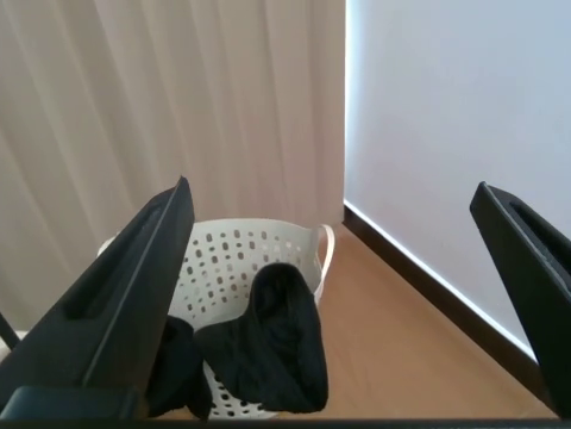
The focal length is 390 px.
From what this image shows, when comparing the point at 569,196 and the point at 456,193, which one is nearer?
the point at 569,196

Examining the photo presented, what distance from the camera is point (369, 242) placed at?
1.262 meters

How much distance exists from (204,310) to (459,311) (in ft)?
2.202

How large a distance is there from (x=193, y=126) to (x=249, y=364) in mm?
627

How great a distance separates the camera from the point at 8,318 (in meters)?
1.064

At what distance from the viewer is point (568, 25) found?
578 mm

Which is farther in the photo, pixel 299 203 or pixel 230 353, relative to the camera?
pixel 299 203

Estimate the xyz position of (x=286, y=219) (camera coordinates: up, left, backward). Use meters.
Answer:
(-0.018, -0.003, -1.302)

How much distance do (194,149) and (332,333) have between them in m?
0.606

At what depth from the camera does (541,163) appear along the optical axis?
2.253 feet

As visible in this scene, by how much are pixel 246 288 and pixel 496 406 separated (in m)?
0.647

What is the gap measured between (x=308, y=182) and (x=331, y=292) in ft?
1.191

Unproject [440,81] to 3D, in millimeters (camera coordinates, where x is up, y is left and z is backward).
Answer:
(297, -347, -845)

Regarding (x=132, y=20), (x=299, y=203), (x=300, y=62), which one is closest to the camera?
(x=132, y=20)

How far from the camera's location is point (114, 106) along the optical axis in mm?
896

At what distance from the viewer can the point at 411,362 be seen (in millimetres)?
922

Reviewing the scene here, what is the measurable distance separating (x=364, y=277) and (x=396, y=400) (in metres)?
0.395

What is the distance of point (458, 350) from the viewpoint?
3.062 ft

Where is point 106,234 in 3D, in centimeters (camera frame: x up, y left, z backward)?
(-5.1, 46.4, -102.3)

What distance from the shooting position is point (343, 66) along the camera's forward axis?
1089mm

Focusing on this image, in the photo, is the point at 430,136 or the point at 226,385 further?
the point at 430,136

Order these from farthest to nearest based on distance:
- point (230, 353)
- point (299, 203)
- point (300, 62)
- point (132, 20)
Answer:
point (299, 203) > point (300, 62) > point (132, 20) > point (230, 353)

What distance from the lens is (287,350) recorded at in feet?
2.018
